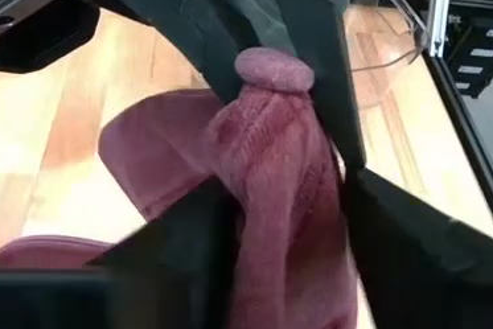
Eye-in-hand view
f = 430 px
How far ahead of the fingertips, along the gripper's axis, is the fabric at (181, 139)? [centimeters] Number only.
=> 0.9
How far should the hand move laterally to line up with the fabric at (181, 139)? [centimeters]
=> 3.0 to the left
